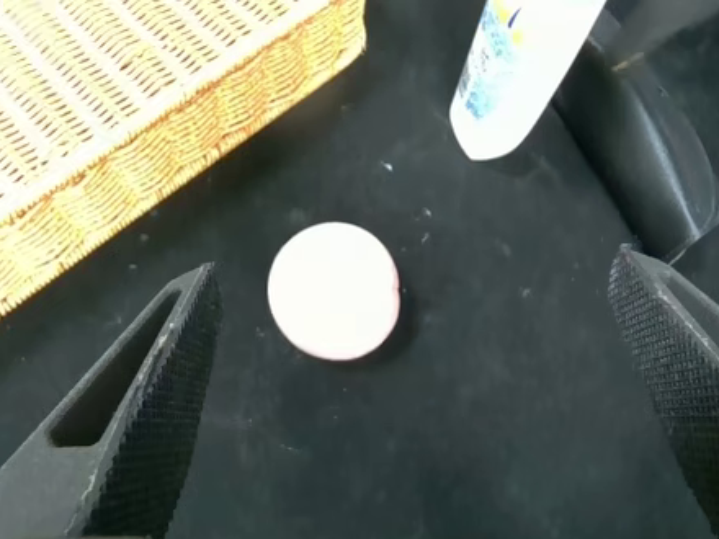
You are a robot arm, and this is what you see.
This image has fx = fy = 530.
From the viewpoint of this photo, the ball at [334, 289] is 10 in away.
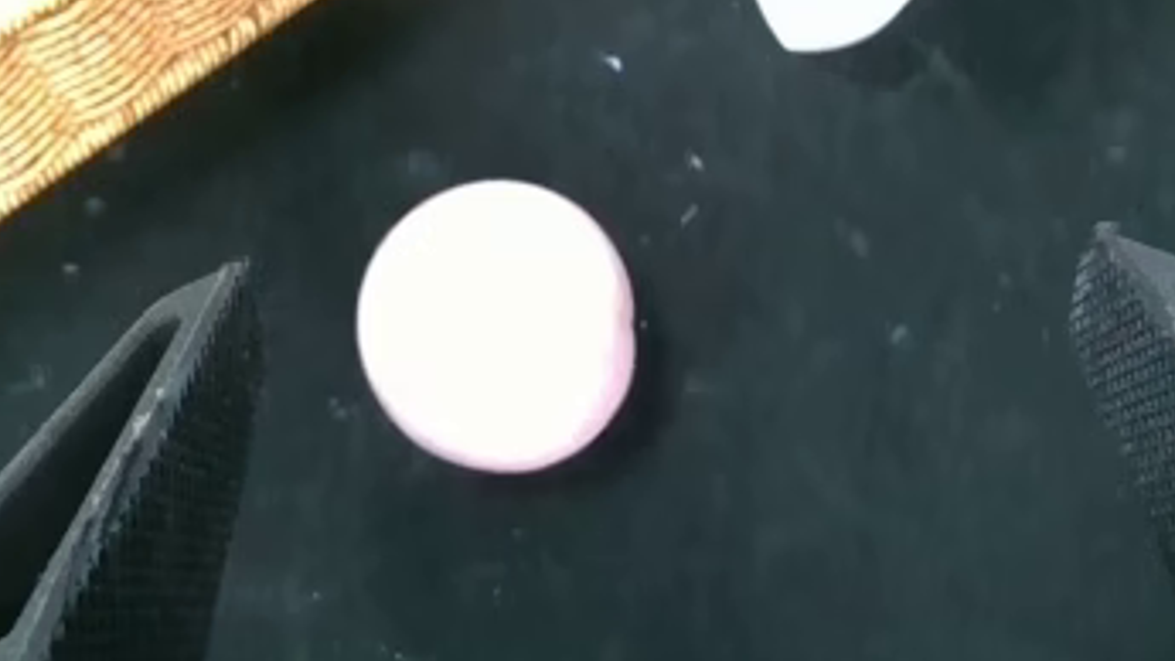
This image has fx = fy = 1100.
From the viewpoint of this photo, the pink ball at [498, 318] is 10 in away.
